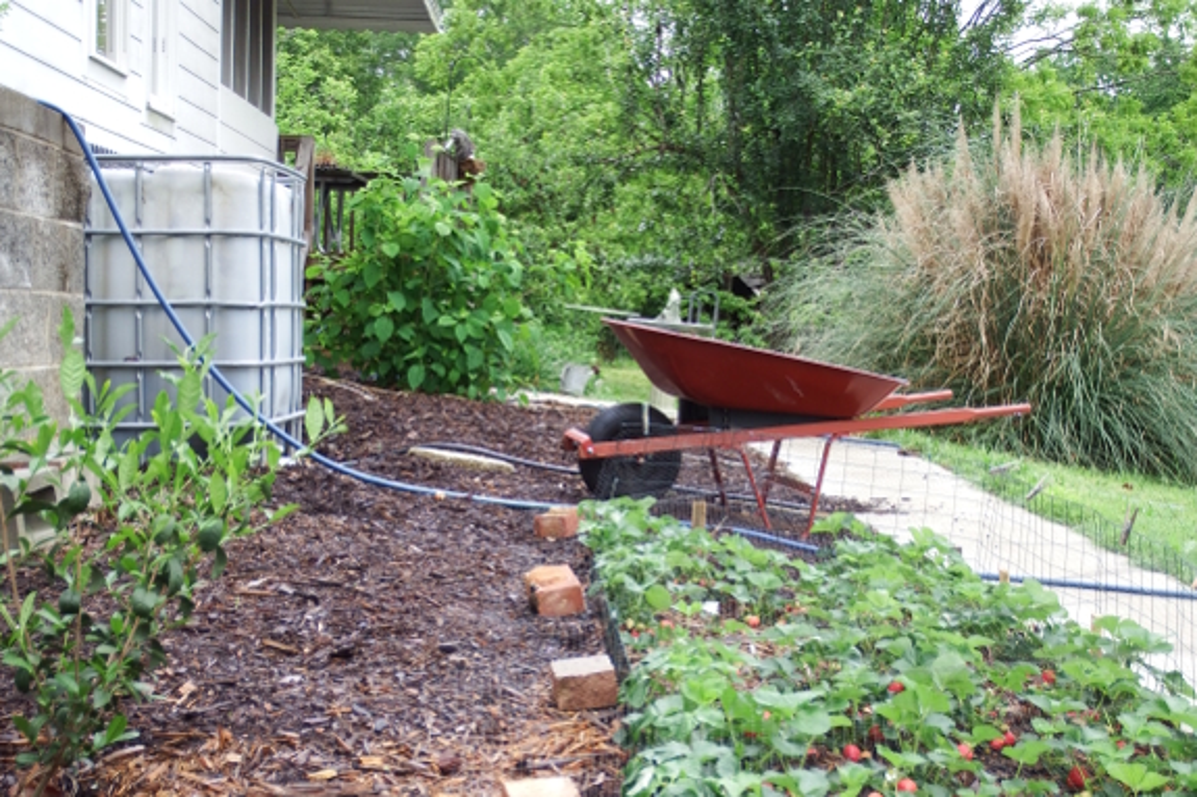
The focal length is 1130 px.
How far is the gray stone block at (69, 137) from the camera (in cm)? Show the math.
Edges: (59, 115), (73, 154)
Real size ~ 13.1 cm
Apparent size = sqrt((73 - 59)**2 + (154 - 115)**2) = 41 px
Distance from the camera = focal length * real size / apparent size = 1130 * 13.1 / 41 = 361.0 cm
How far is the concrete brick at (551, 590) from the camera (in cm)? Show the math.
Edges: (526, 590), (584, 590)
Real size ~ 14.1 cm
Apparent size = 584 - 526 = 58 px
Distance from the camera = focal length * real size / apparent size = 1130 * 14.1 / 58 = 274.7 cm
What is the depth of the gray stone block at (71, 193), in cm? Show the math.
Edges: (69, 153), (69, 221)
Real size ~ 21.8 cm
Apparent size = 221 - 153 = 68 px
Distance from the camera = focal length * real size / apparent size = 1130 * 21.8 / 68 = 362.3 cm
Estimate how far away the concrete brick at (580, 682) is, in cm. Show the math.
Edges: (551, 682), (618, 682)
Real size ~ 13.0 cm
Apparent size = 618 - 551 = 67 px
Distance from the camera = focal length * real size / apparent size = 1130 * 13.0 / 67 = 219.3 cm
